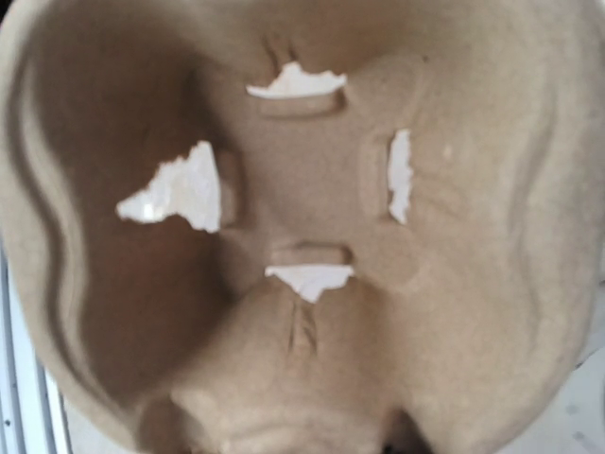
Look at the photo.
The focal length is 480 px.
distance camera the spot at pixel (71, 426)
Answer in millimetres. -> 333 millimetres
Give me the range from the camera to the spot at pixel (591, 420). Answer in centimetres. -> 27.5 centimetres
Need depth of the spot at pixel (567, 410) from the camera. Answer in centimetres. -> 28.0 centimetres
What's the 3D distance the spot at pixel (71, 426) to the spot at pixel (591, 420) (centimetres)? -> 37.1 centimetres
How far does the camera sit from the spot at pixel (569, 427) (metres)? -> 0.276 metres
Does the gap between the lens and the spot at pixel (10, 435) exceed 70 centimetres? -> no
